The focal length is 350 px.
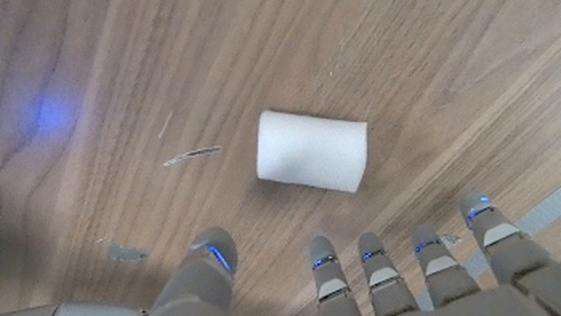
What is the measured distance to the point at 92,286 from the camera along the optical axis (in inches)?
11.61

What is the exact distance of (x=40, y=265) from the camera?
0.947ft

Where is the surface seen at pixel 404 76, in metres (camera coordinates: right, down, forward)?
(0.062, -0.037, 0.178)

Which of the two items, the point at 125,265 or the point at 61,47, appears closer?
the point at 61,47

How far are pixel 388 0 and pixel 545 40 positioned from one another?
7.5cm

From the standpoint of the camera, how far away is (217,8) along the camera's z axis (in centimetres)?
17.9

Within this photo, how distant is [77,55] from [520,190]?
0.249 meters

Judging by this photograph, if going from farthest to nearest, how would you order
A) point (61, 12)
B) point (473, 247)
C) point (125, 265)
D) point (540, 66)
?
point (125, 265), point (473, 247), point (61, 12), point (540, 66)

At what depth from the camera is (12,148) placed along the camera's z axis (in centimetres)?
23.6

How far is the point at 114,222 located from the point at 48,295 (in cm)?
11.6

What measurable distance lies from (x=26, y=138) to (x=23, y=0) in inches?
2.90

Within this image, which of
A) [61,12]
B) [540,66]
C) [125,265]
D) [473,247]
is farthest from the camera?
[125,265]

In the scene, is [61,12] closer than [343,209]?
Yes

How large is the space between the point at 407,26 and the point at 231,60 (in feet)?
0.279

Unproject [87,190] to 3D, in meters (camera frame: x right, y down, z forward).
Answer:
(-0.121, 0.021, 0.244)

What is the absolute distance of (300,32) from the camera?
0.582 ft

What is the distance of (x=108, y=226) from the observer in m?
0.258

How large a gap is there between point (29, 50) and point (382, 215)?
8.06 inches

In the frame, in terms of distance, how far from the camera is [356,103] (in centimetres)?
18.9

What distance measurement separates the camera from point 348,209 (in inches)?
8.71

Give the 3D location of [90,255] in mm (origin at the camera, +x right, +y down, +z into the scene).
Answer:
(-138, 68, 275)

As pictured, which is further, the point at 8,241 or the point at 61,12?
the point at 8,241

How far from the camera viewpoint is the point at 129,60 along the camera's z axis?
0.198 m
